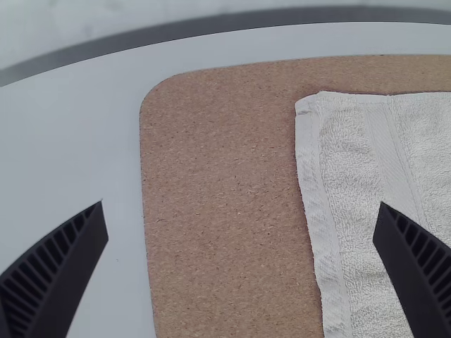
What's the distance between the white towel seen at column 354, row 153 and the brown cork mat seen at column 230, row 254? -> roughly 11.8 centimetres
